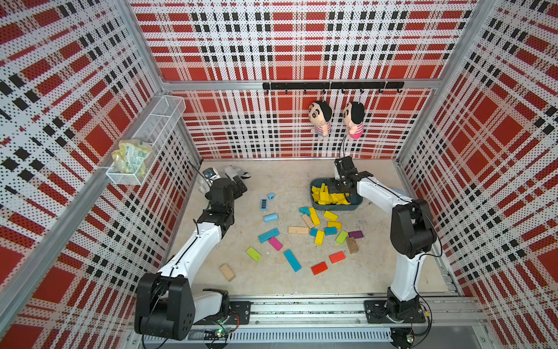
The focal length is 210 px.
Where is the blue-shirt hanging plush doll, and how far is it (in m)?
(320, 112), 0.924 m
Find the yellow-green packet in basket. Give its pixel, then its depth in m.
(130, 156), 0.637 m
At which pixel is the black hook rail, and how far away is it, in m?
(266, 86), 0.897 m
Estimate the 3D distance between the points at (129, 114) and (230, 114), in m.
0.416
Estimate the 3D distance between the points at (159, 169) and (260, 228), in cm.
50.7
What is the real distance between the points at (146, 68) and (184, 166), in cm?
47.2
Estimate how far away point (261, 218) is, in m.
0.995
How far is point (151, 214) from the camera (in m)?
0.865
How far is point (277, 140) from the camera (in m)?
1.198
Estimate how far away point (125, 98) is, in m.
0.732
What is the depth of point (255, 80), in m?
0.915
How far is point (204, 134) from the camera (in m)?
1.143
